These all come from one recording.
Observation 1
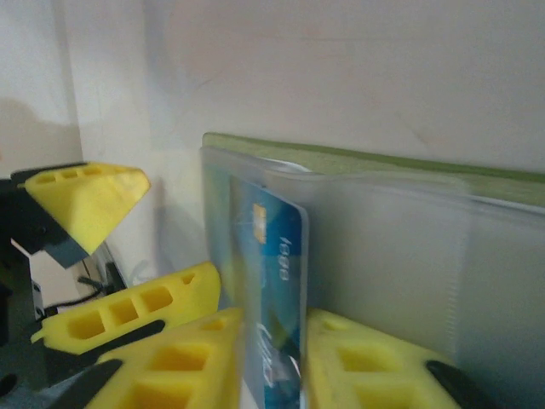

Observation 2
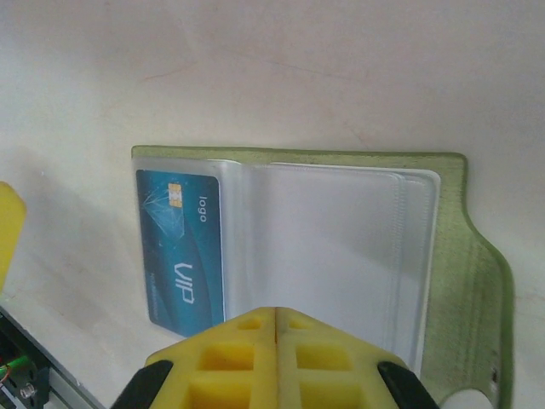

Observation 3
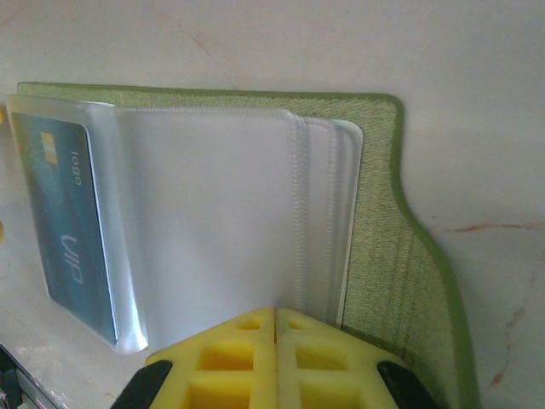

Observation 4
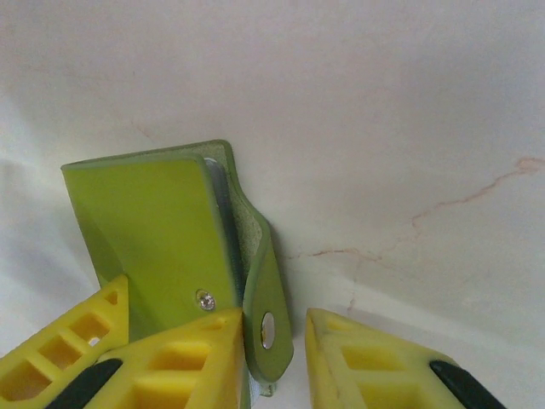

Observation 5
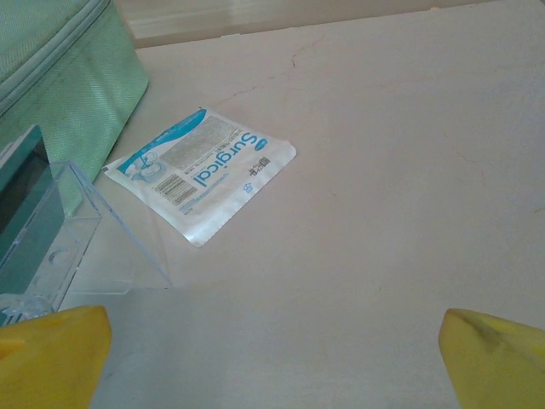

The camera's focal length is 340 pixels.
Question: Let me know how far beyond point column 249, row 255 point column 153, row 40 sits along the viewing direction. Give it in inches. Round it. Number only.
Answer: 9

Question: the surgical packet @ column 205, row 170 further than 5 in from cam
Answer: Yes.

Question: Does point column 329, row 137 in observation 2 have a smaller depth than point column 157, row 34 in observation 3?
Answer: No.

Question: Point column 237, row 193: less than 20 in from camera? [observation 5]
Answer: Yes.

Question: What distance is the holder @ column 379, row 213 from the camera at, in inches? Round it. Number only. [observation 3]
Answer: 3

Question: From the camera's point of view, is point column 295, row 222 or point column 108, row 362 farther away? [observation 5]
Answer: point column 295, row 222

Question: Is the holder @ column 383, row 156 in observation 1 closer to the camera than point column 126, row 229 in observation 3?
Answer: Yes.

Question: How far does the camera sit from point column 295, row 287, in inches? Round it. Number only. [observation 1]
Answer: 3

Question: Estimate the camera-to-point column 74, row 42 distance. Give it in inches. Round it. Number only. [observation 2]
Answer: 7

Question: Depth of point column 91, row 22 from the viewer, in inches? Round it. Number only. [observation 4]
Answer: 5

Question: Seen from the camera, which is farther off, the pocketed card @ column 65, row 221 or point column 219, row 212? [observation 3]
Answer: pocketed card @ column 65, row 221

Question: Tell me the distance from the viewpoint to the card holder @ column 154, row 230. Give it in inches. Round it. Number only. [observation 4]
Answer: 5

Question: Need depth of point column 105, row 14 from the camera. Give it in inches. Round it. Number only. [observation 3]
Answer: 4

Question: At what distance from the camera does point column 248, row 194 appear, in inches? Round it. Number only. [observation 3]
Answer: 4

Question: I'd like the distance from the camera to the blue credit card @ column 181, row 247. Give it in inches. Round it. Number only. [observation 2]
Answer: 6

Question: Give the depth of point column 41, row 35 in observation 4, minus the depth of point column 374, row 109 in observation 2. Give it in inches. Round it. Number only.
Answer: 1

